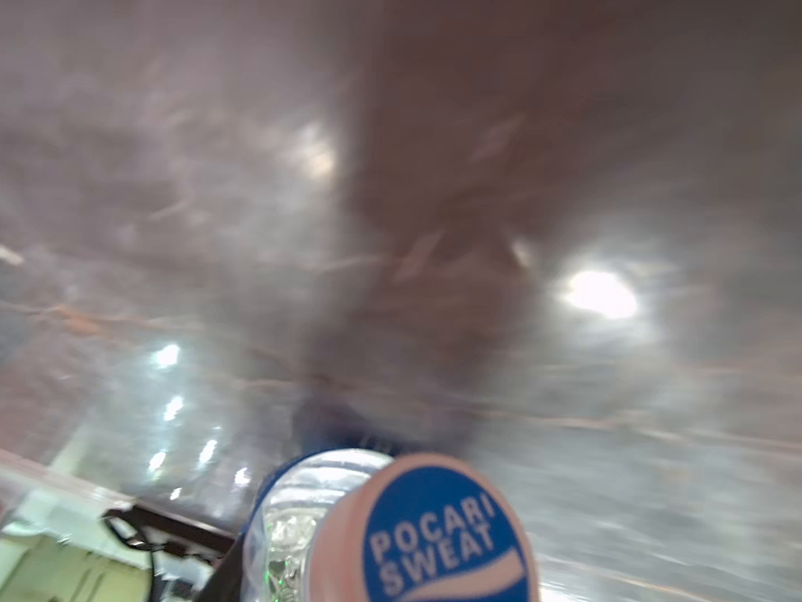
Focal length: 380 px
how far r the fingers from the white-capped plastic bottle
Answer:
about 4.6 cm
